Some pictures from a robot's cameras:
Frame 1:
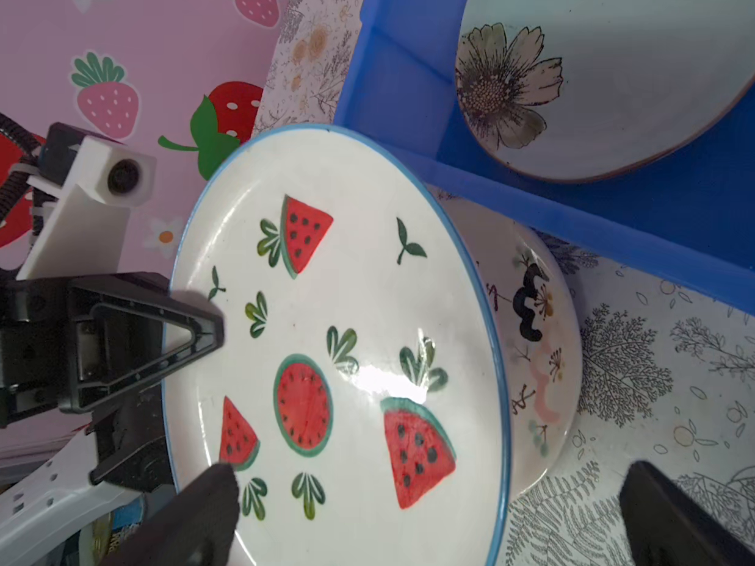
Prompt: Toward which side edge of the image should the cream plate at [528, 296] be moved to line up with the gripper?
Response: left

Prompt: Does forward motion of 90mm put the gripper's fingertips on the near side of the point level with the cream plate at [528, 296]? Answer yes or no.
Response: yes

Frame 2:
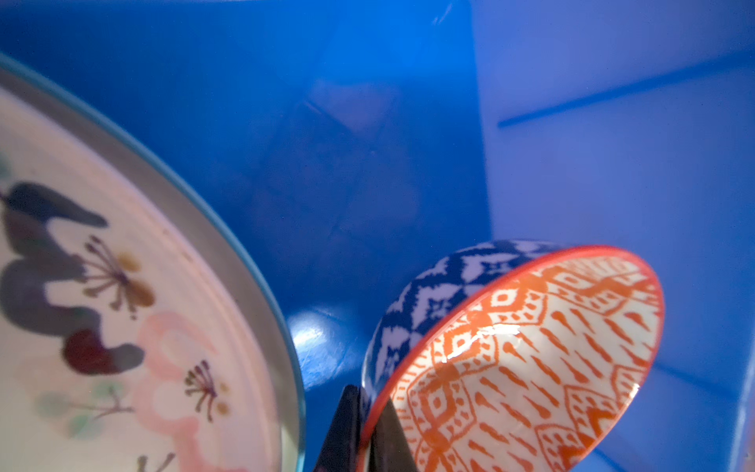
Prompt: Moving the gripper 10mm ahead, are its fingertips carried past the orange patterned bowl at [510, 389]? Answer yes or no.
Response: no

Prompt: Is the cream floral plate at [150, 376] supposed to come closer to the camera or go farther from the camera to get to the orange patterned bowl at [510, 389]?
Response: farther

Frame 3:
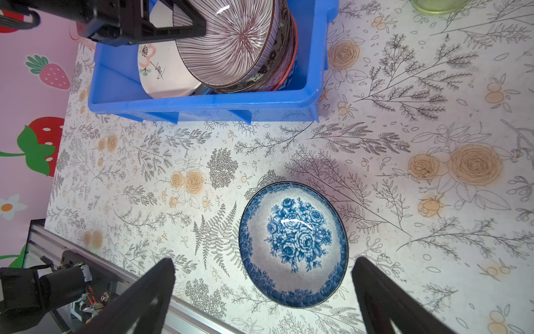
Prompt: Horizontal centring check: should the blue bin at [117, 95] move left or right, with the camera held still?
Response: right

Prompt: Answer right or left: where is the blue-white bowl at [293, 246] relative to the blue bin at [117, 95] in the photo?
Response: right

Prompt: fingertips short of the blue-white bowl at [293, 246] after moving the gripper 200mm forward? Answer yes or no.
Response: no

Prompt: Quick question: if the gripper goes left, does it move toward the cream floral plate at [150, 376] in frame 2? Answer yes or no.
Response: yes

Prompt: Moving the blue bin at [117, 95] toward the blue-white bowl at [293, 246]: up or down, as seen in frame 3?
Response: down

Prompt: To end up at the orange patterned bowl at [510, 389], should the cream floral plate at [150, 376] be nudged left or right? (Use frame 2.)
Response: right

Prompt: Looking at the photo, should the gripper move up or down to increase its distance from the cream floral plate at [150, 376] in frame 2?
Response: down

